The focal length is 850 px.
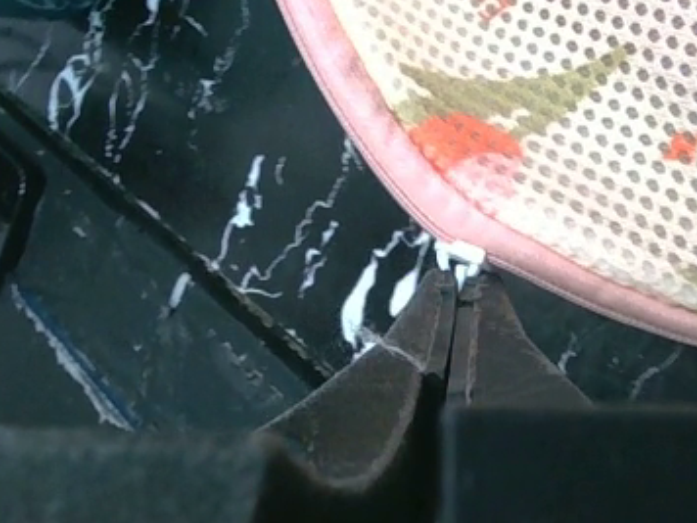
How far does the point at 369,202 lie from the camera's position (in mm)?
268

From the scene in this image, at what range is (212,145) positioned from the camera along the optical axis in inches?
12.71

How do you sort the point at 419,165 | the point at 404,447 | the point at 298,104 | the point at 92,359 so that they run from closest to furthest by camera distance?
the point at 404,447 < the point at 419,165 < the point at 298,104 < the point at 92,359

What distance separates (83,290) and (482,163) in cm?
27.1

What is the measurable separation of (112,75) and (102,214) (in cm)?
5.8

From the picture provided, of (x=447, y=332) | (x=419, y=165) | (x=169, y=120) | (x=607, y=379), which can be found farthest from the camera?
(x=169, y=120)

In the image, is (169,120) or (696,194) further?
(169,120)

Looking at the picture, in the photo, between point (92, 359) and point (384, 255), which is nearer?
point (384, 255)

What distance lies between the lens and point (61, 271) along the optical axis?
39.3cm

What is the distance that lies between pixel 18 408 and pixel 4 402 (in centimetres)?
1.3

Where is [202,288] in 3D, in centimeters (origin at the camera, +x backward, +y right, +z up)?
(-32.6, -5.1, -0.9)

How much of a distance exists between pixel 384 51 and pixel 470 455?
0.122 m

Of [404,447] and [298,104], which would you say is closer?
[404,447]

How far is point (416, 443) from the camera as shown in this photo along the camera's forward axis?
81 millimetres

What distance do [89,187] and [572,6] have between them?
0.287 meters

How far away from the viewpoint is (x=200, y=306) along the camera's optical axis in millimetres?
326

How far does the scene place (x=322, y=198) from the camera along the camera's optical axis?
282 mm

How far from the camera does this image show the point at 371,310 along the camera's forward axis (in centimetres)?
26.5

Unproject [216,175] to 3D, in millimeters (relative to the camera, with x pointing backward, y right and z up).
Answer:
(-321, -46, 32)

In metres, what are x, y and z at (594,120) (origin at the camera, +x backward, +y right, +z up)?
(-0.136, 0.041, 0.023)

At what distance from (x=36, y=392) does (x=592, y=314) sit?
0.877 ft

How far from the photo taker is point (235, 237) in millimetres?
311

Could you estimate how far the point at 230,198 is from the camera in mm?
314
